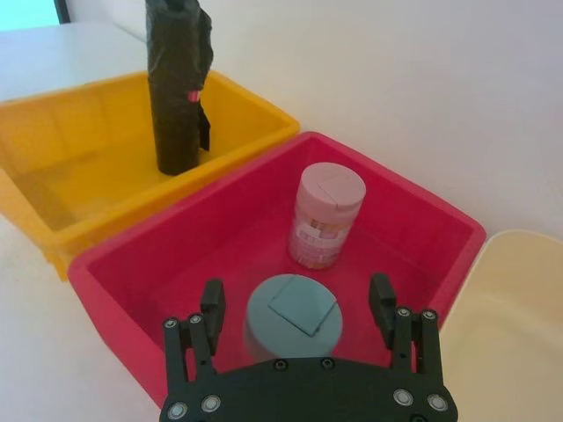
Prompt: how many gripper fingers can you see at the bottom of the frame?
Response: There are two gripper fingers in view.

Prompt: What depth does the camera see the pink jar at 325,215 at (mm)? Answer in JSON.
Response: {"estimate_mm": 249}

Prompt: Pixel 74,381 or the spot at 290,319, which one's closer? Answer in JSON.
Response: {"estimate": "spot at 290,319"}

Prompt: Please give distance of the pink jar at 325,215 from the red bin at 133,294. [mm] Answer in JSON.
Response: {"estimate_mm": 146}

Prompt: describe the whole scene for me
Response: A black two-finger gripper is over a pinkish-red bin holding a pink-lidded jar and a grey-blue round-topped item. To the left is a yellow bin with a tall black-wrapped object standing in it, and a cream container is partly visible on the right. Everything sits on a white surface against a pale wall.

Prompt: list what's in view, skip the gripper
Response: Yellow bin, black-wrapped upright object, red bin, pink-lidded jar, grey-blue round-topped item, cream container, white surface and wall

Prompt: If I'm looking through this camera, how far away is the red bin at 133,294 (mm)? Answer in JSON.
Response: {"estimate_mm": 241}

